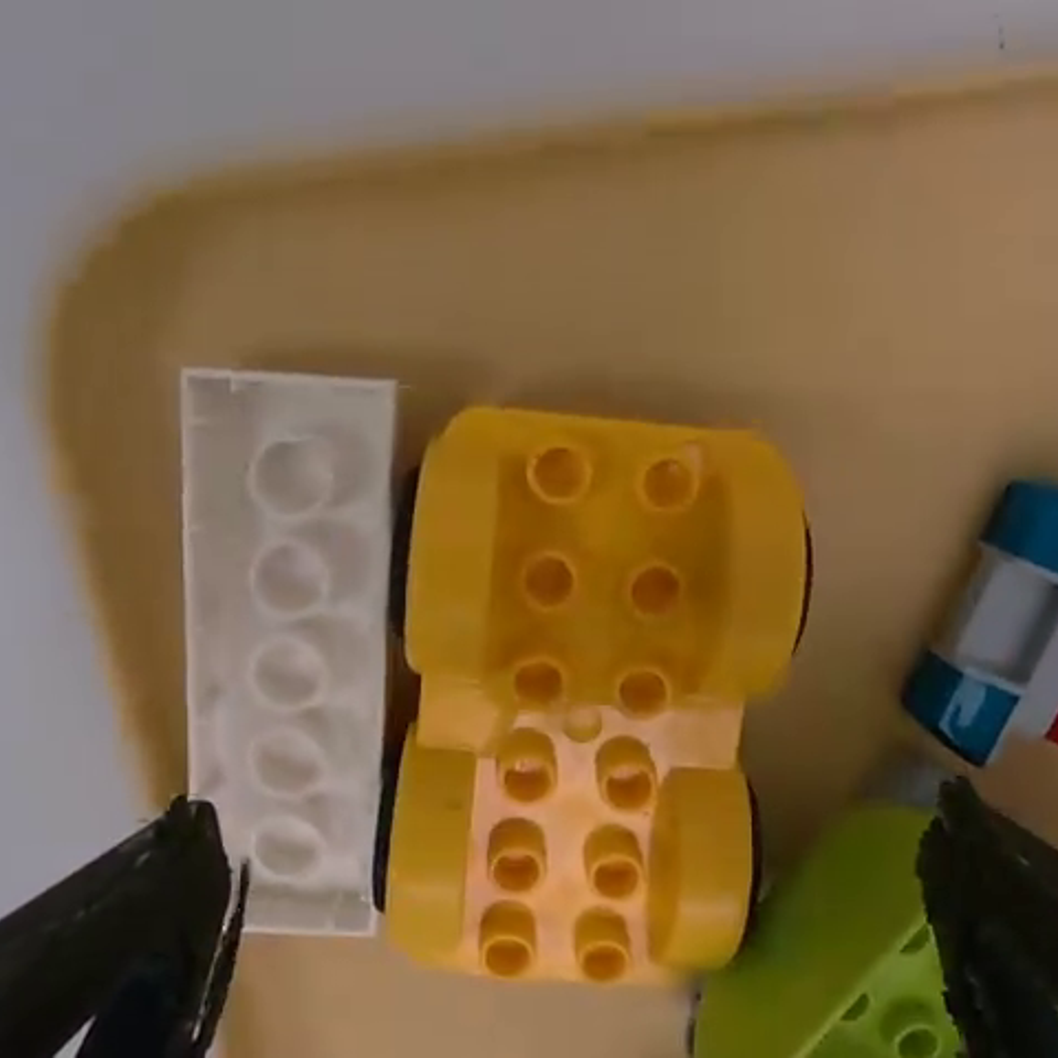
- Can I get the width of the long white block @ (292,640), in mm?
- I'd put it at 33 millimetres.
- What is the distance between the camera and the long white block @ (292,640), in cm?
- Looks like 13.8 centimetres.
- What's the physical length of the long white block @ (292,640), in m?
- Looks like 0.095 metres.
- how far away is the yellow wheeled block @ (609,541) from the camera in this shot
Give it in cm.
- It's 12.8 centimetres away.
